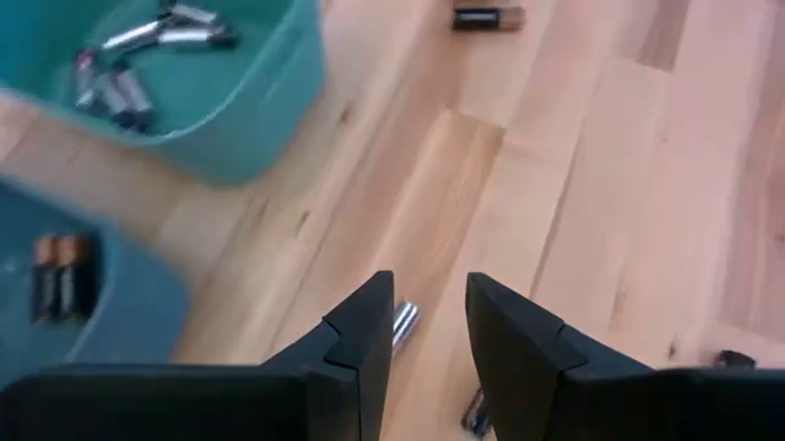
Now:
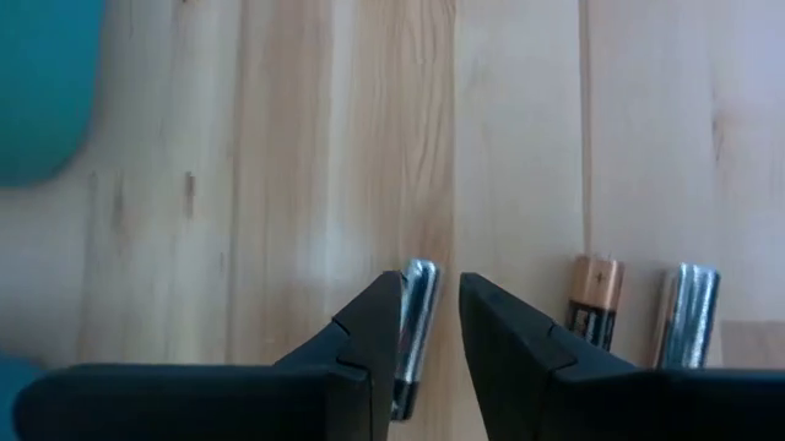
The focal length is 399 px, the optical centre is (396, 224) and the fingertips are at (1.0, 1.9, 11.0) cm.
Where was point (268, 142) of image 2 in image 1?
[356, 211]
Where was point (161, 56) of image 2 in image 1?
[320, 145]
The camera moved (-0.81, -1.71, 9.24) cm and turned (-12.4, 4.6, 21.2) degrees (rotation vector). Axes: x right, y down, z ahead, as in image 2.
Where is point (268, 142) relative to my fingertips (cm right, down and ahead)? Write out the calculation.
In image 1: (356, 211)
Lens distortion: small
Without the rotation = (356, 211) rotated by (12.4, -4.6, -21.2) degrees = (304, 146)
Disparity in x = 304 - 268 = 36 px
Pixels from centre = 304 - 396 = -92 px
Depth = (focal length * move right - pixels from centre * move ahead) / disparity = (399 * (-0.81) - (-92) * 9.24) / 36 = (-323.19 - (-850.08)) / 36 = 526.89 / 36 = 14.6 cm
Right of the camera = (x - centre x) * depth / focal length = (268 - 396) * 14.6 / 399 = -4.7 cm
Down from the camera = (y - centre y) * depth / focal length = (142 - 224) * 14.6 / 399 = -3.0 cm
From the fingertips = (right, down, depth) - fingertips = (-4.7, -3.0, 14.6) - (1.0, 1.9, 11.0) = (-5.7, -4.9, 3.6) cm
Between the fingers? no
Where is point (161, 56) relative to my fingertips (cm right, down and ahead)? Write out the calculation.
In image 1: (320, 145)
Lens distortion: small
Without the rotation = (320, 145) rotated by (12.4, -4.6, -21.2) degrees = (239, 92)
Disparity in x = 239 - 161 = 78 px
Pixels from centre = 239 - 396 = -157 px
Depth = (focal length * move right - pixels from centre * move ahead) / disparity = (399 * (-0.81) - (-157) * 9.24) / 78 = (-323.19 - (-1450.68)) / 78 = 1127.49 / 78 = 14.5 cm
Right of the camera ≈ -8.7 cm
Down from the camera ≈ -6.2 cm
From the fingertips = (right, down, depth) - fingertips = (-8.7, -6.2, 14.5) - (1.0, 1.9, 11.0) = (-9.7, -8.1, 3.5) cm
Between the fingers? no
